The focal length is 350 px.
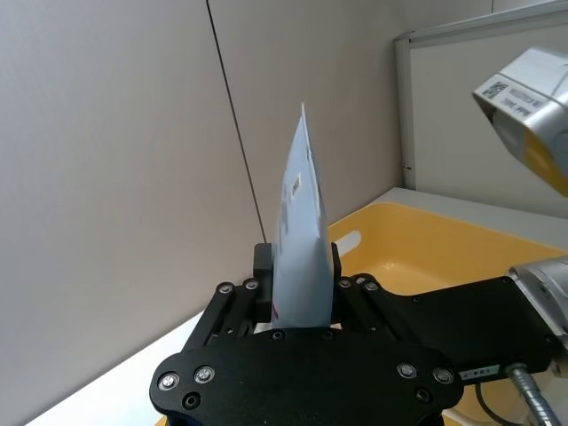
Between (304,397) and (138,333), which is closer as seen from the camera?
(304,397)

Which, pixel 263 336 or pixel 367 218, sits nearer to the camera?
pixel 263 336

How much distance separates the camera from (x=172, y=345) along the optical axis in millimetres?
546

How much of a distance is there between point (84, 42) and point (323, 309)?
422mm

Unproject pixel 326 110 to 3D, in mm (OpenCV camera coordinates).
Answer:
(85, -205, 690)

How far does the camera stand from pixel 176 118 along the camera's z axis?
0.490 metres

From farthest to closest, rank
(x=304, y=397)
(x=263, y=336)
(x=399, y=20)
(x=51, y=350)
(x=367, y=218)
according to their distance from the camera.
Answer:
(x=399, y=20)
(x=367, y=218)
(x=51, y=350)
(x=263, y=336)
(x=304, y=397)

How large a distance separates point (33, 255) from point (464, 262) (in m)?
0.565

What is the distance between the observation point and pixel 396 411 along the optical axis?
0.098 meters

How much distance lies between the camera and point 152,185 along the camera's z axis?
0.490 m

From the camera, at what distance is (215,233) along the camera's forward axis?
595 mm

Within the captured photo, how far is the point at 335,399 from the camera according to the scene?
0.101 meters

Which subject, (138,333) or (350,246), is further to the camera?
(350,246)

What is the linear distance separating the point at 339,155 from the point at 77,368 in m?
0.601

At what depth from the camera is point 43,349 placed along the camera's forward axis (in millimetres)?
437

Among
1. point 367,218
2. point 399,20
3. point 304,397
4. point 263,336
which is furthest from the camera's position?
point 399,20

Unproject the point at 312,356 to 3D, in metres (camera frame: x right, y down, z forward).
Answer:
(0.010, 0.048, 0.118)

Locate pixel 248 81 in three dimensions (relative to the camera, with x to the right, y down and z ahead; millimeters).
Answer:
(-54, -211, 554)

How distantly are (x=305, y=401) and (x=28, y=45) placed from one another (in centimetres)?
44.1

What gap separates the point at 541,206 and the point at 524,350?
2.210 feet

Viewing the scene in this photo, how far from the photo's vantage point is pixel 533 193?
68.8cm

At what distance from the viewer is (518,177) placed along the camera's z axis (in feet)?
2.286

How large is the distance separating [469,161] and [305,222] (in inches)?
29.60
